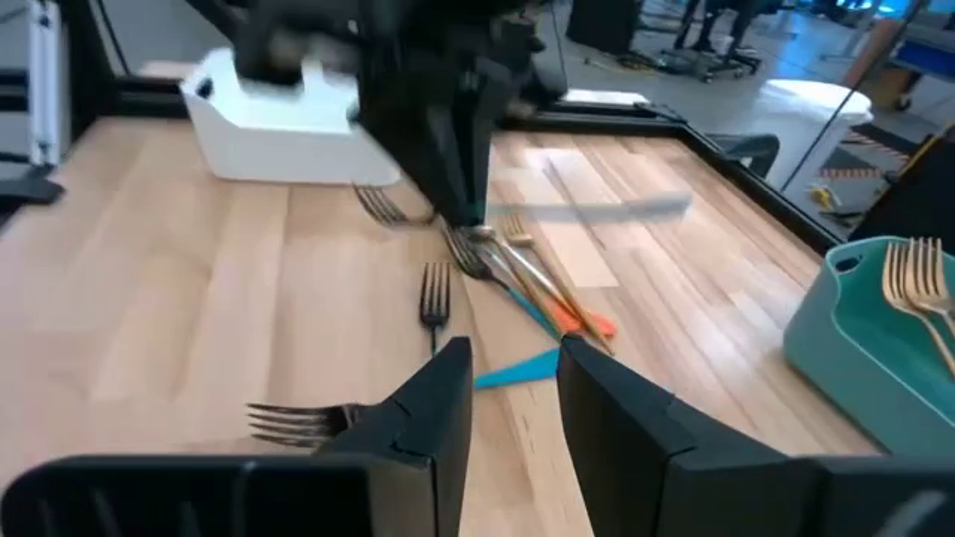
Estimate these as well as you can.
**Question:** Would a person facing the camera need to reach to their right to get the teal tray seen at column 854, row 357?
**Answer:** No

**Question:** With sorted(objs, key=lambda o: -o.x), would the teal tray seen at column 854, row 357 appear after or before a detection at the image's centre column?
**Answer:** Before

